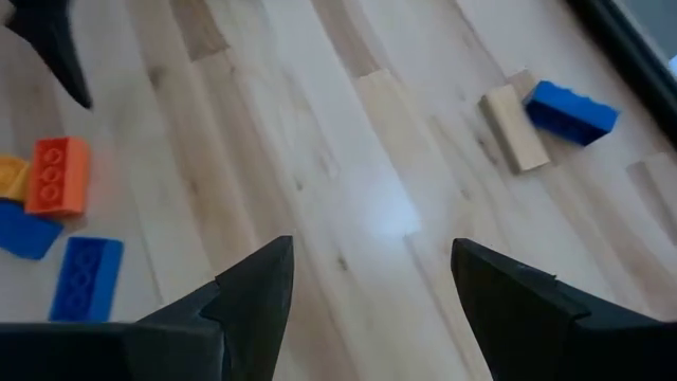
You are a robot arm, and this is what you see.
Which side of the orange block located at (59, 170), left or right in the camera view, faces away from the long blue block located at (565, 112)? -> left
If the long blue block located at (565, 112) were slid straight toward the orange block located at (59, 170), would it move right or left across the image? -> left
